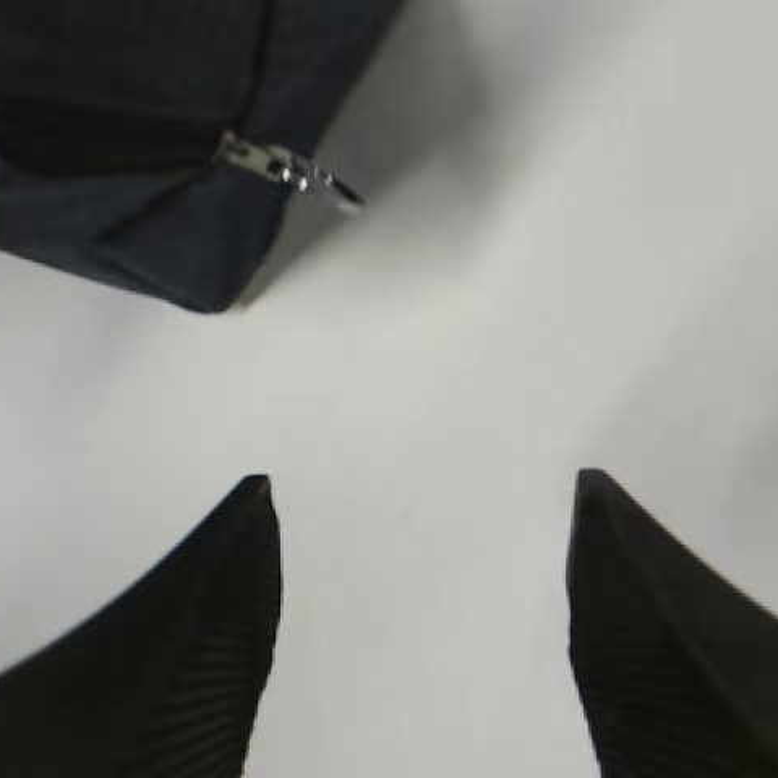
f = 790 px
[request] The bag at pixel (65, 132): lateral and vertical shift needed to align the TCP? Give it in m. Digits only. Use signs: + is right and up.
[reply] [-0.057, +0.053]
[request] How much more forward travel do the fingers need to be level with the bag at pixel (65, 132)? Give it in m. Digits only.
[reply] 0.038
